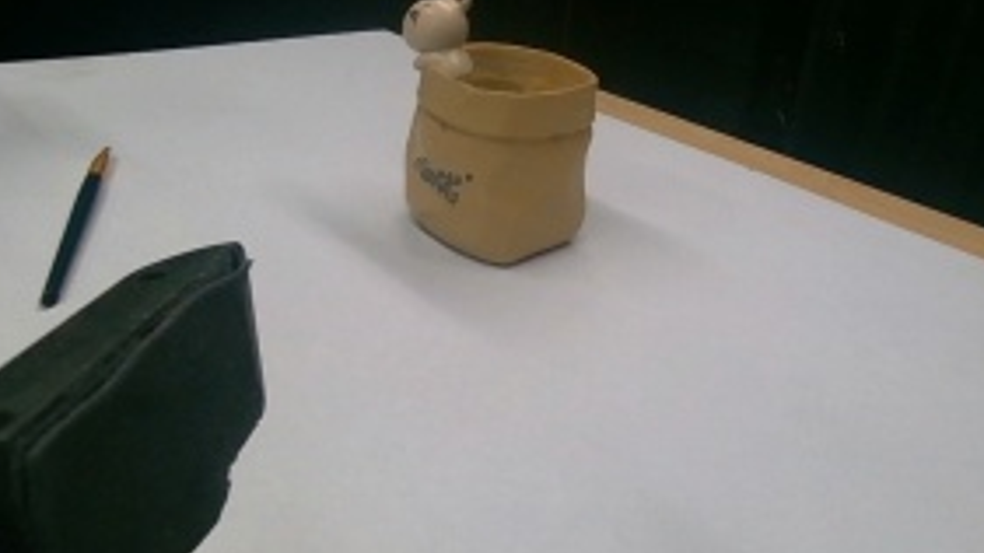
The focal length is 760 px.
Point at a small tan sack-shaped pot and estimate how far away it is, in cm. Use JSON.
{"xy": [502, 127], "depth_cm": 29.9}
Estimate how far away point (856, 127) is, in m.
1.93
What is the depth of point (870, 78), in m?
1.90
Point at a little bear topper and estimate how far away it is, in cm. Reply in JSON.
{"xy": [432, 29], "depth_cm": 31.1}
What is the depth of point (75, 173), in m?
0.37
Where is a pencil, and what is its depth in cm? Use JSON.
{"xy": [82, 208], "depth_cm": 33.0}
